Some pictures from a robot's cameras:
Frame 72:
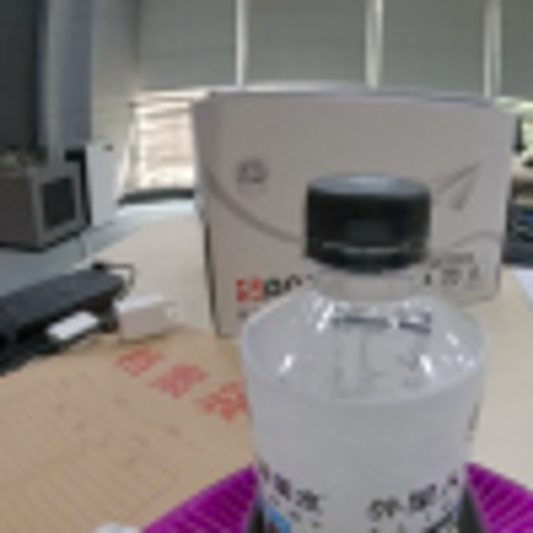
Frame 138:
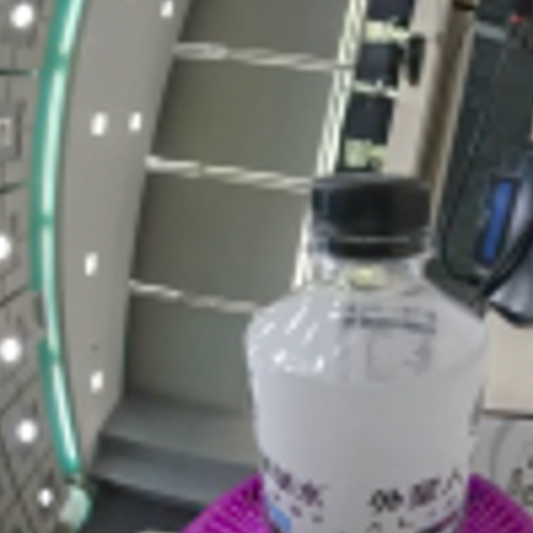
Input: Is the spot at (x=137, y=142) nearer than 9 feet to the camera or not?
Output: No
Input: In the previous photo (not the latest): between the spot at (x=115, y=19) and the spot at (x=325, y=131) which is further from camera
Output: The spot at (x=115, y=19)
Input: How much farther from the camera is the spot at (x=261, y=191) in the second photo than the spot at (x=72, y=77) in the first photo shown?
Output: 3.7 feet
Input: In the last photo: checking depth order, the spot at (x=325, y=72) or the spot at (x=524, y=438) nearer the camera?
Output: The spot at (x=524, y=438)
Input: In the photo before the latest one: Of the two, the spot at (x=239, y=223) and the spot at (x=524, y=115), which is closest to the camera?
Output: The spot at (x=239, y=223)
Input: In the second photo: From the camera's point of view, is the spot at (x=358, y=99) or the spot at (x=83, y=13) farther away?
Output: The spot at (x=358, y=99)
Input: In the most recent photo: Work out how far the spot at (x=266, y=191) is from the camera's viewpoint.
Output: 16.8 feet
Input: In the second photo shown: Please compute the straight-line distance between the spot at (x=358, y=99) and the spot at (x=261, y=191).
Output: 4.7 feet
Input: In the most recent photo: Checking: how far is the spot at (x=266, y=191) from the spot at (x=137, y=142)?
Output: 5.0 feet
